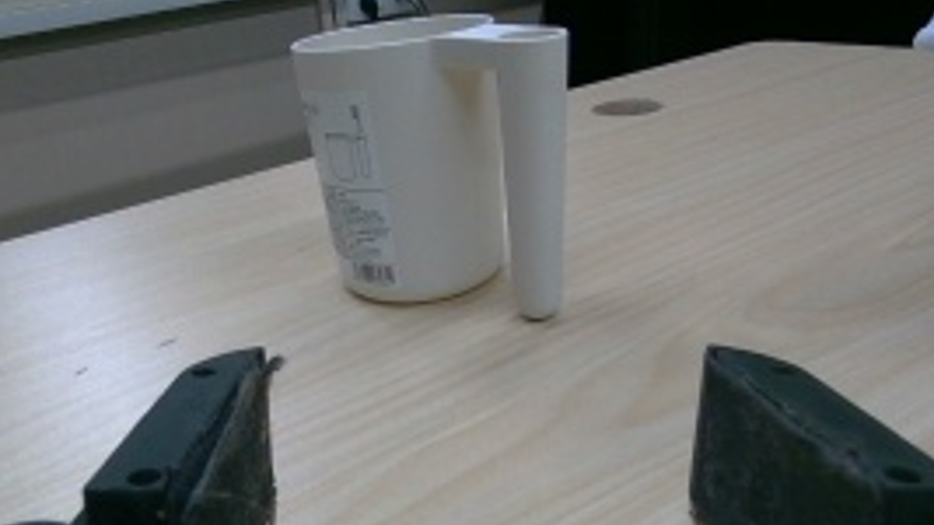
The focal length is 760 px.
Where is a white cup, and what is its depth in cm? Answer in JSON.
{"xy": [435, 89], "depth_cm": 25.5}
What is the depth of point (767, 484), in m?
0.084
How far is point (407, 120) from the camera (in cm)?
25.9
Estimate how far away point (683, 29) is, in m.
1.400
